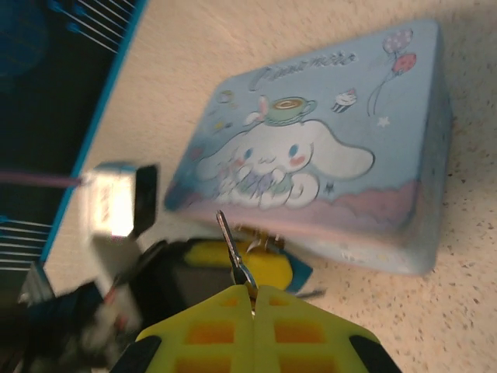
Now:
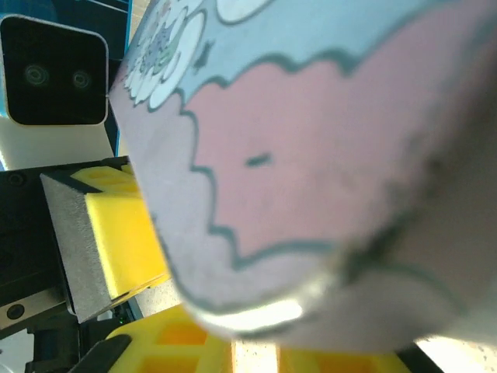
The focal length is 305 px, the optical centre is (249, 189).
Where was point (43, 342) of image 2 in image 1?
out of view
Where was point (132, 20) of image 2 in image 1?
[124, 64]
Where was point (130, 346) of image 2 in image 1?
on the gripper
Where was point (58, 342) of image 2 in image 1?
out of view
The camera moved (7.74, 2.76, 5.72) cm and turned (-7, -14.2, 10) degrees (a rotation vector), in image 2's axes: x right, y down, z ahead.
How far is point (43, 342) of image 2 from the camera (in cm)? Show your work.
In image 1: out of view, so can't triangulate
Depth ≈ 41.8 cm
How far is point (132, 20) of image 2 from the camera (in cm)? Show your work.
In image 1: (124, 64)
Lens distortion: small
Corrected for the turn = (124, 64) rotated by (7, 14.2, -10) degrees = (179, 47)
Disparity in x = 179 − 132 = 47 px
Pixels from centre = 179 − 249 = -70 px
Depth = (focal length × move right − pixels from centre × move ahead) / disparity = (305 × 7.74 − (-70) × 5.72) / 47 = (2360.7 − (-400.4)) / 47 = 2761.1 / 47 = 58.7 cm
